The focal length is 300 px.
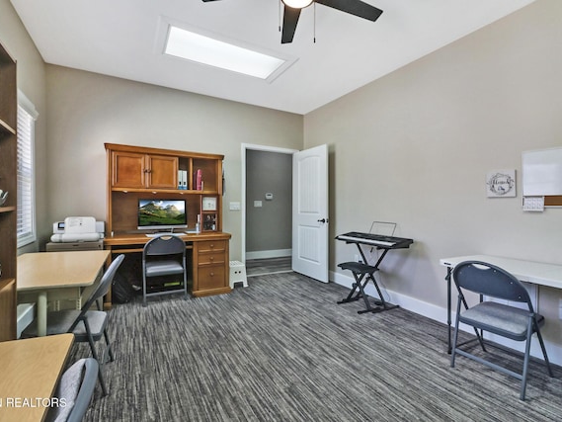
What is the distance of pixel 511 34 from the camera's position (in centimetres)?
249

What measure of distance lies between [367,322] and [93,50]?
4.20 m

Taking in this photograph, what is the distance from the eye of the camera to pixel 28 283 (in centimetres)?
186

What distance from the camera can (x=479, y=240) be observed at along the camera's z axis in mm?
2728

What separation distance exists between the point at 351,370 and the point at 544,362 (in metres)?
1.57

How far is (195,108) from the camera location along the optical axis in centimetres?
452

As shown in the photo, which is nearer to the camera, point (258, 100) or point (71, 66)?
point (71, 66)

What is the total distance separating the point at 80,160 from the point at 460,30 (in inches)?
178

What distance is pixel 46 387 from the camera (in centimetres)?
88

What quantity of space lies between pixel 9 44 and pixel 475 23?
411 centimetres

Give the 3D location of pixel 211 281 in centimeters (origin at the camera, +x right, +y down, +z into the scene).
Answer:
(-94, 96, 408)

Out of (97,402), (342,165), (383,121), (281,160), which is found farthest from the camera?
(281,160)

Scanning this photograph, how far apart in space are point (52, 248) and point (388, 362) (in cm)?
356

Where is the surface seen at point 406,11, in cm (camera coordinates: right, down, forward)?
(108, -172, 250)

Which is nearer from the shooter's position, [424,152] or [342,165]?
[424,152]

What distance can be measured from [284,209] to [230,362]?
492 centimetres

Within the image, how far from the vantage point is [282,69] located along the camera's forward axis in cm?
364

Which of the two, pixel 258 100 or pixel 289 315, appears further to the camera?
pixel 258 100

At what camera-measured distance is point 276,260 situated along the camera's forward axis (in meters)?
6.51

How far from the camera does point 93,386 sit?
0.76 metres

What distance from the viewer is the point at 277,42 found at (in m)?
3.06

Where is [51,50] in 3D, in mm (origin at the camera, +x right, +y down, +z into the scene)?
(-2532, -1773, 3386)

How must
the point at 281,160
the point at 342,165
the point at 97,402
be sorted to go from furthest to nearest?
1. the point at 281,160
2. the point at 342,165
3. the point at 97,402
